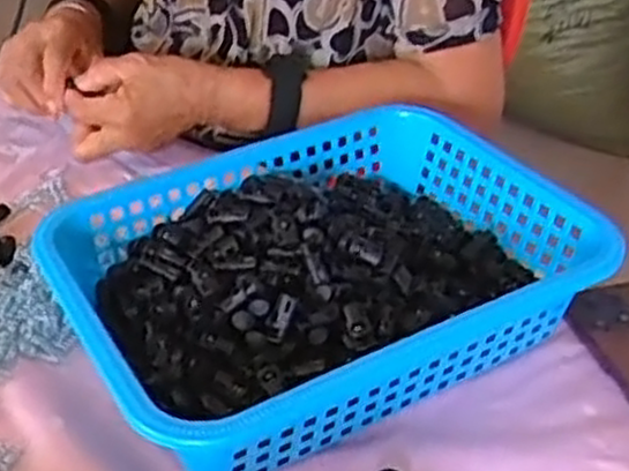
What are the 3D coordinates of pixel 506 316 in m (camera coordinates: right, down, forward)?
(0.103, 0.043, 0.481)

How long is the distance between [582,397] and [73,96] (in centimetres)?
44.5

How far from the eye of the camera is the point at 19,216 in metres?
0.647

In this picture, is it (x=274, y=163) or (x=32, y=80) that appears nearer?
(x=274, y=163)

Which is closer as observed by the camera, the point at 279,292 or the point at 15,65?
the point at 279,292

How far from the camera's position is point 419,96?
73.2cm

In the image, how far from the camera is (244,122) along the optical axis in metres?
0.724

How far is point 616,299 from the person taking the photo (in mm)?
569

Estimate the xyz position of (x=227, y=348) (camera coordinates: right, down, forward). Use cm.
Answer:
(-4.8, 6.2, 48.5)

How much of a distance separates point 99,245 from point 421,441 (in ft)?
0.751

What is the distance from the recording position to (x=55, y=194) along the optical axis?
2.266ft

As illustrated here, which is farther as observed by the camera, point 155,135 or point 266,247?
point 155,135

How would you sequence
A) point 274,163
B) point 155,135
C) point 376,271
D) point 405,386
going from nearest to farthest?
point 405,386 < point 376,271 < point 274,163 < point 155,135

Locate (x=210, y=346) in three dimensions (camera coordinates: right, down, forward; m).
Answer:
(-0.058, 0.061, 0.487)

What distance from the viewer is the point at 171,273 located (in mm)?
517

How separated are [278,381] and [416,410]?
84 millimetres

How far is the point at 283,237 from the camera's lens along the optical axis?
1.687ft

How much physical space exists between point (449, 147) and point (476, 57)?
0.441ft

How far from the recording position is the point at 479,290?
55.1 centimetres

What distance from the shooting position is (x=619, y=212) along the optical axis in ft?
5.733

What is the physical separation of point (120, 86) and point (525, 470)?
410 millimetres

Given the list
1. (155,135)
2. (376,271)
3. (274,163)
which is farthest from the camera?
(155,135)

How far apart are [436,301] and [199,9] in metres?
0.403
